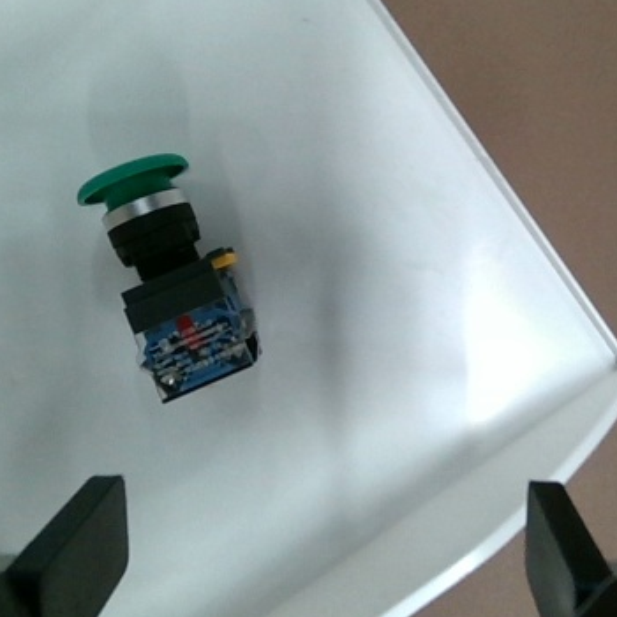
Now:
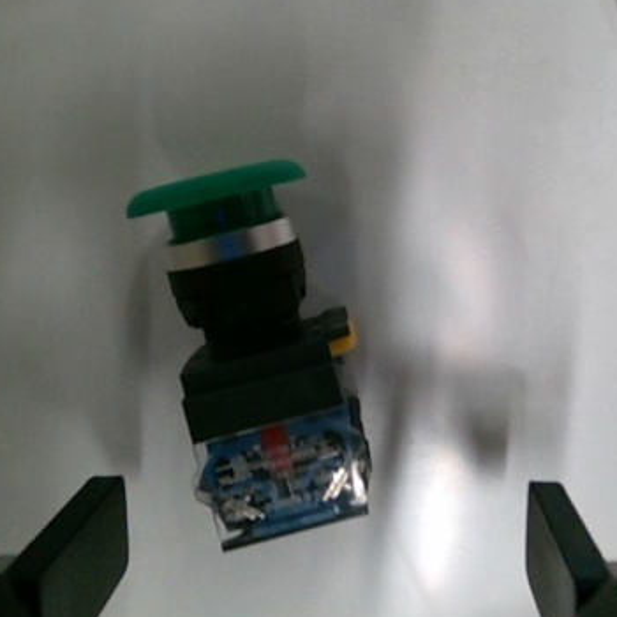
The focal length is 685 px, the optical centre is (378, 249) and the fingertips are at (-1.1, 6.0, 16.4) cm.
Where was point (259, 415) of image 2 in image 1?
[172, 311]
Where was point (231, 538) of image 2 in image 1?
[167, 394]
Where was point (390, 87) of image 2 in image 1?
[243, 99]
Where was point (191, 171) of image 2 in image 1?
[112, 165]
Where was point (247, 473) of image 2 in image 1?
[171, 349]
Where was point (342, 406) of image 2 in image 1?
[224, 297]
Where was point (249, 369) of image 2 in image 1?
[162, 282]
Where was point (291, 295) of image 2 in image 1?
[184, 233]
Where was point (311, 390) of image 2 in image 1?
[203, 290]
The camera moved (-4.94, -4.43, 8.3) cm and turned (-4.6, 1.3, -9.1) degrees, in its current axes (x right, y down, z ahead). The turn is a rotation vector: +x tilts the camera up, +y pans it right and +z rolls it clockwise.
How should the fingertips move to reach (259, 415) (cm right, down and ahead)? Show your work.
Same point in image 1: (172, 311)
Lens distortion: small
With the camera's turn undone = (172, 311) rotated by (4.6, -1.3, 9.1) degrees = (153, 222)
Disparity in y = 222 − 415 = -193 px
Pixels from centre = 222 − 249 = -27 px
Depth = (focal length × move down − pixels from centre × move ahead) / disparity = (685 × (-4.43) − (-27) × 8.3) / (-193) = (-3034.55 − (-224.1)) / (-193) = -2810.45 / (-193) = 14.6 cm
Right of the camera = (x − centre x) × depth / focal length = (259 − 378) × 14.6 / 685 = -2.5 cm
Down from the camera = (y − centre y) × depth / focal length = (415 − 249) × 14.6 / 685 = 3.5 cm
From the fingertips = (right, down, depth) − fingertips = (-2.5, 3.5, 14.6) − (-1.1, 6.0, 16.4) = (-1.4, -2.5, -1.8) cm
Is that point where the fingertips would close? no
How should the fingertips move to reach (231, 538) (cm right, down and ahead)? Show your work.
Same point in image 1: (167, 394)
Lens distortion: small
With the camera's turn undone = (167, 394) rotated by (4.6, -1.3, 9.1) degrees = (137, 302)
Disparity in y = 302 − 538 = -236 px
Pixels from centre = 302 − 249 = 53 px
Depth = (focal length × move down − pixels from centre × move ahead) / disparity = (685 × (-4.43) − 53 × 8.3) / (-236) = (-3034.55 − 439.9) / (-236) = -3474.45 / (-236) = 14.7 cm
Right of the camera = (x − centre x) × depth / focal length = (231 − 378) × 14.7 / 685 = -3.2 cm
Down from the camera = (y − centre y) × depth / focal length = (538 − 249) × 14.7 / 685 = 6.2 cm
From the fingertips = (right, down, depth) − fingertips = (-3.2, 6.2, 14.7) − (-1.1, 6.0, 16.4) = (-2.1, 0.2, -1.7) cm
Is that point where the fingertips would close? maybe
